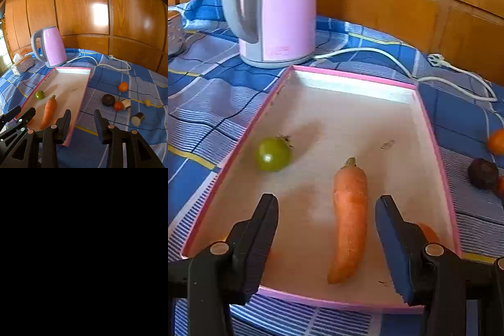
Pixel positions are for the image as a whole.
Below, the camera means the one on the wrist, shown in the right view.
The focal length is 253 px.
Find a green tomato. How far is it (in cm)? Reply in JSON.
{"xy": [273, 154], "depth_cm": 21.7}
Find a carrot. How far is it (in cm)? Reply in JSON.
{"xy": [349, 218], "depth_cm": 17.5}
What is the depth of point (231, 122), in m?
0.280
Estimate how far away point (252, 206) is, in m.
0.197
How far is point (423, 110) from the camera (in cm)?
29.5
